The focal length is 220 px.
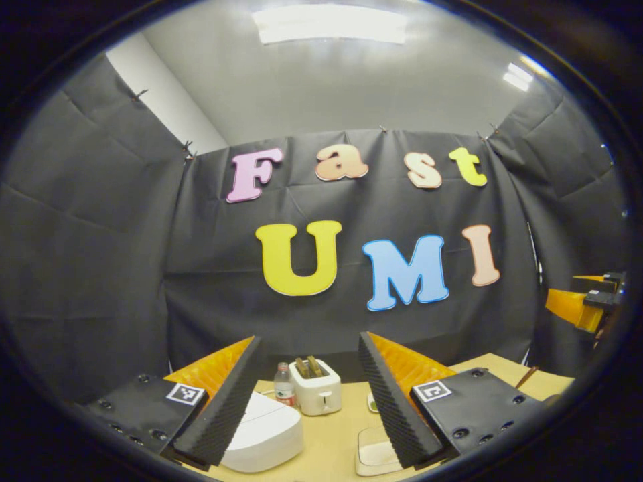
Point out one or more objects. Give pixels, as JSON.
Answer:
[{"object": "rice cooker", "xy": [263, 436]}]

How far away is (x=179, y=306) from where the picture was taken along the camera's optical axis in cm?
77.8

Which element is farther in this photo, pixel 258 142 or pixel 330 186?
pixel 258 142

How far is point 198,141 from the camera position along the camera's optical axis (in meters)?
1.87

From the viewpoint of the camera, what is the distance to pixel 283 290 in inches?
31.68

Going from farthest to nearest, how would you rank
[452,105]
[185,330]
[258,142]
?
[452,105] > [258,142] > [185,330]

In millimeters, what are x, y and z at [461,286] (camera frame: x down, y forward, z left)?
(221, 774, -614)

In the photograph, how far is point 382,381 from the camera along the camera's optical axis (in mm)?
81

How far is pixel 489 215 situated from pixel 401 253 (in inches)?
22.03

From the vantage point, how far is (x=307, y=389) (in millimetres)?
449

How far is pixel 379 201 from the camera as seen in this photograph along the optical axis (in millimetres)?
918

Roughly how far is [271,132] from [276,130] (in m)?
0.08

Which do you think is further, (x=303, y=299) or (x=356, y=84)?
(x=356, y=84)

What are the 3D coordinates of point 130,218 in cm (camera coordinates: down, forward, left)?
(-11.6, 65.2, 82.7)

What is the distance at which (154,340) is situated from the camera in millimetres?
647

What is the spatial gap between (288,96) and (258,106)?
0.38 meters

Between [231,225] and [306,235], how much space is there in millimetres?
352

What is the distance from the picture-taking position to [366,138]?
3.409 feet
